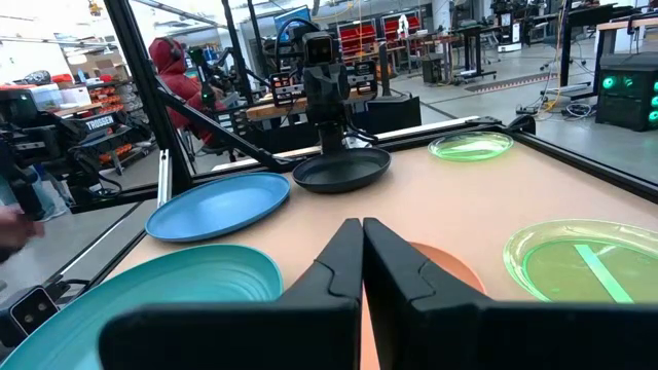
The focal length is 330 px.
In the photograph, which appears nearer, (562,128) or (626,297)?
(626,297)

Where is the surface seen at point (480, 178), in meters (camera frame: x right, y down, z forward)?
(0.245, -0.013, 0.542)

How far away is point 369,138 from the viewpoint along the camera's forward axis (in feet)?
2.561

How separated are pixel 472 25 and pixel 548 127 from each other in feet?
7.500

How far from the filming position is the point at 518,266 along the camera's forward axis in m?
0.341

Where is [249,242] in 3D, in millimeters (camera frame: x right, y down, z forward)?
(-117, 82, 491)

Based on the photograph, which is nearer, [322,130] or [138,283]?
[138,283]

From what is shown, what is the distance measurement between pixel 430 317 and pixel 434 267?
0.064 feet

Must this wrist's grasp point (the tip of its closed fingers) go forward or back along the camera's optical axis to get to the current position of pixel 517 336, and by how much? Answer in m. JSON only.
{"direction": "back", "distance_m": 0.073}

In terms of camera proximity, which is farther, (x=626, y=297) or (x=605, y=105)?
(x=605, y=105)

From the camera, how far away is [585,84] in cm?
344.1

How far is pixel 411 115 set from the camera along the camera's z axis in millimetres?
2544

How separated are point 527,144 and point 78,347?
0.737m

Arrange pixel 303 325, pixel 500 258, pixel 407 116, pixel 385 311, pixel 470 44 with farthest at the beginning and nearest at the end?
pixel 470 44
pixel 407 116
pixel 500 258
pixel 385 311
pixel 303 325

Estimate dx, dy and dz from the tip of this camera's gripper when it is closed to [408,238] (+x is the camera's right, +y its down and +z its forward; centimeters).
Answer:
(9.0, 4.8, 31.4)

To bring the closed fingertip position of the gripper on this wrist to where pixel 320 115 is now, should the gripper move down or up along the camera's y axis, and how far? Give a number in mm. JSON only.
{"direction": "up", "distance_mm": 167}

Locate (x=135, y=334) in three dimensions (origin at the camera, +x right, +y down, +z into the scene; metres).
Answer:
(-0.021, 0.016, 0.036)

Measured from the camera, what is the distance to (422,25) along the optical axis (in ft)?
15.589

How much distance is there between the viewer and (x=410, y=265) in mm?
74

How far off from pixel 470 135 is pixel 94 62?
5286 millimetres

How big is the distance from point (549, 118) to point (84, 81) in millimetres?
5545

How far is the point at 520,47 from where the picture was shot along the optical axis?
17.131 feet

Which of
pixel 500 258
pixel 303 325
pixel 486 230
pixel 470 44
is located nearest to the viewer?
pixel 303 325

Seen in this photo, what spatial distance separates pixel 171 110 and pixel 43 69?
4.814 m

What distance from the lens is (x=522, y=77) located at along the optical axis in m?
4.056

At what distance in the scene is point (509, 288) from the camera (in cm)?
31.7

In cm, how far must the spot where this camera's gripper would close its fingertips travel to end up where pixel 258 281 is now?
29.6
